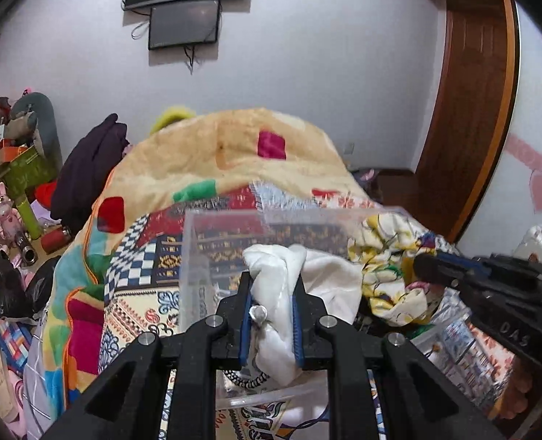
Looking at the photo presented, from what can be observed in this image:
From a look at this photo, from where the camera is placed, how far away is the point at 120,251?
280 millimetres

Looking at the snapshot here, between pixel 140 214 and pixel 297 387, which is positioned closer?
pixel 297 387

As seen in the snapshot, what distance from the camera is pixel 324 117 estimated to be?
4.785 feet

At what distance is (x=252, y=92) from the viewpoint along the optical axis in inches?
48.26

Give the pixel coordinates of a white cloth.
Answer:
[291,278]

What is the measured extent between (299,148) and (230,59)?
0.897 m

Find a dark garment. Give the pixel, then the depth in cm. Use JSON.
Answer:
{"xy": [86, 173], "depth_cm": 47.7}

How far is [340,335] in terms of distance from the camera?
6.8 cm

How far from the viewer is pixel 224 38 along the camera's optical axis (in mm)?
960

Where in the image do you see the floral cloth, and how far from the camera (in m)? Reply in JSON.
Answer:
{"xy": [389, 264], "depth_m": 0.157}

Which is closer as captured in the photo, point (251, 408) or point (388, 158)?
point (251, 408)

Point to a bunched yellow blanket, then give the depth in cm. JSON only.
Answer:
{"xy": [214, 154], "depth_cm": 55.7}

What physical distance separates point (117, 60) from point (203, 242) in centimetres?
141.3

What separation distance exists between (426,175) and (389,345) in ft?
7.669

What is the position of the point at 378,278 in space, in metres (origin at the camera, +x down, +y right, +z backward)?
(0.044, 0.081, -0.151)

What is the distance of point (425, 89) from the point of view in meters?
1.436

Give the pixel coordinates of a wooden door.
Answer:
(469,125)

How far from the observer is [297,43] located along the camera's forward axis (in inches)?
42.11

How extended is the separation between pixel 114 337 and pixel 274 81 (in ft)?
4.766

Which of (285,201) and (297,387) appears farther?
(285,201)

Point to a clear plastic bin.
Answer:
(214, 220)

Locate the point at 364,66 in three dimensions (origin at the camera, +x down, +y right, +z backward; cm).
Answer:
(-111.8, 67.7, -124.1)

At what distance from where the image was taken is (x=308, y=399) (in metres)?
0.135
